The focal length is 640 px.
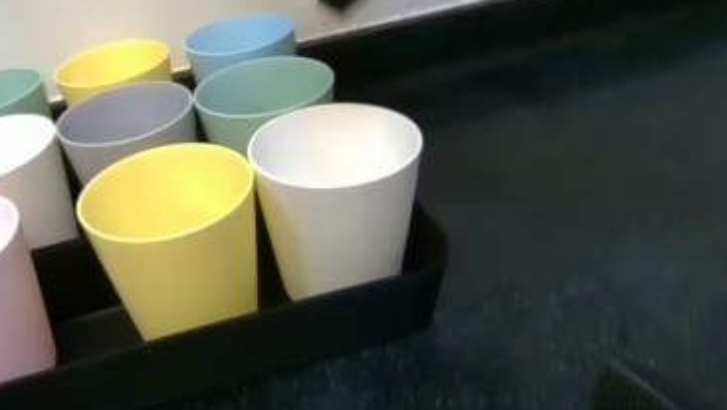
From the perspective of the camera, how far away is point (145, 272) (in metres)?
0.246

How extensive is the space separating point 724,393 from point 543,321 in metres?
0.071

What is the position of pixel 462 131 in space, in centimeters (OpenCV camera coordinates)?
(6.7, -5.2, 47.1)

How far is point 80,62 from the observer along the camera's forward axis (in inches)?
16.72

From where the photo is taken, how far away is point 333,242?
274mm

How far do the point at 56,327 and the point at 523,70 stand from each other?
1.339ft

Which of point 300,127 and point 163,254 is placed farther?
point 300,127

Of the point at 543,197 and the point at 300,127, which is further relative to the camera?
the point at 543,197

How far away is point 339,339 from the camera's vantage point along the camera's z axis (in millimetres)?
295

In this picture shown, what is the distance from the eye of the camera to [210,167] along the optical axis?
29.1 centimetres

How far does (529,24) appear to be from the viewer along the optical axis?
1.826 feet

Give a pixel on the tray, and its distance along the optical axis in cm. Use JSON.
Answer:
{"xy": [282, 335], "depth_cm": 28.0}

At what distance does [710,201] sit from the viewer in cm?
38.6

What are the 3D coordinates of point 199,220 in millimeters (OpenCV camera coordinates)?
(-80, 8, 303)

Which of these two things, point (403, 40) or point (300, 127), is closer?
point (300, 127)

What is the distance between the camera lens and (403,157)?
0.293 m

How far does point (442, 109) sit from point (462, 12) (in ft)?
0.295

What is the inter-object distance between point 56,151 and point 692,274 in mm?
325
